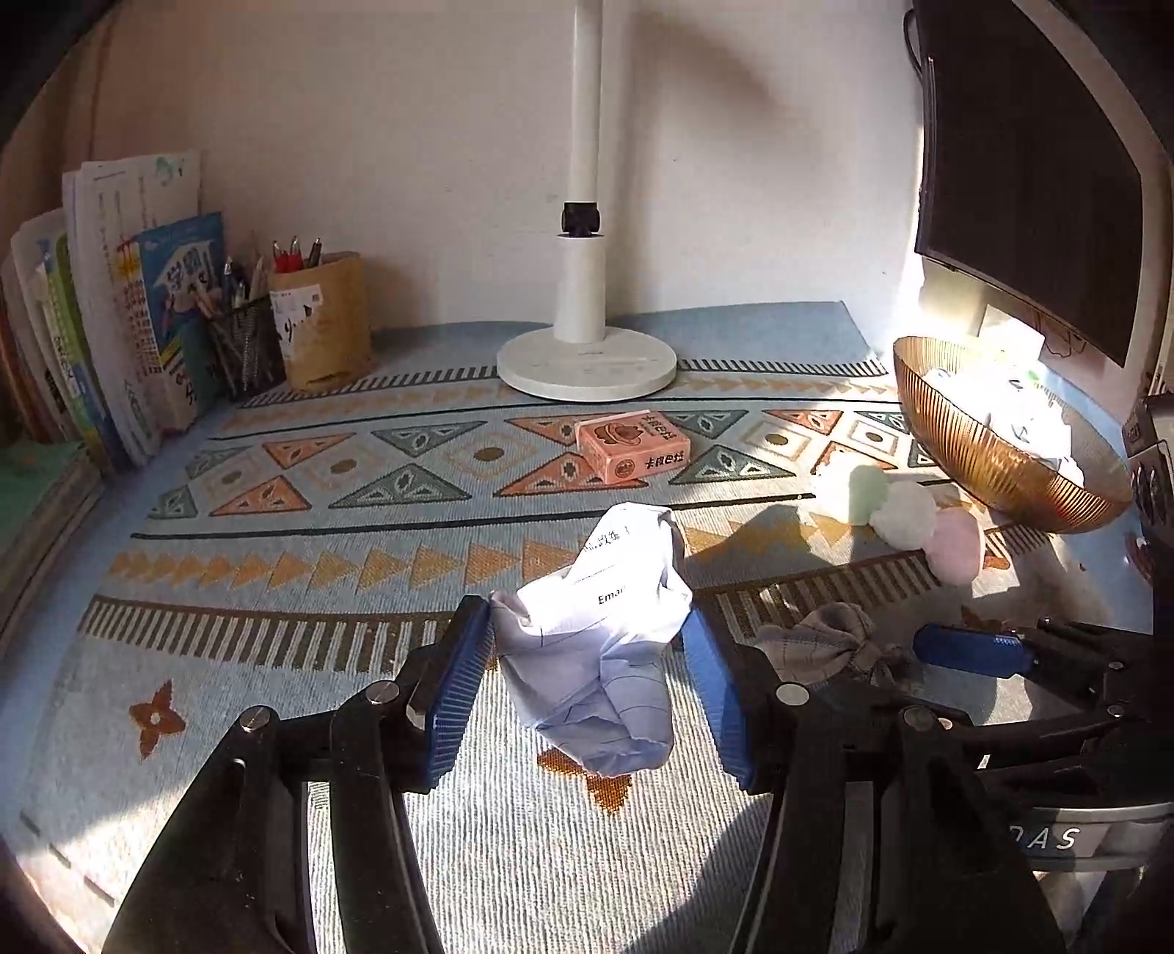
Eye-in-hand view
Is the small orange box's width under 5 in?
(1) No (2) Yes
2
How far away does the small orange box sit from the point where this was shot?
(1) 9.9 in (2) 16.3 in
1
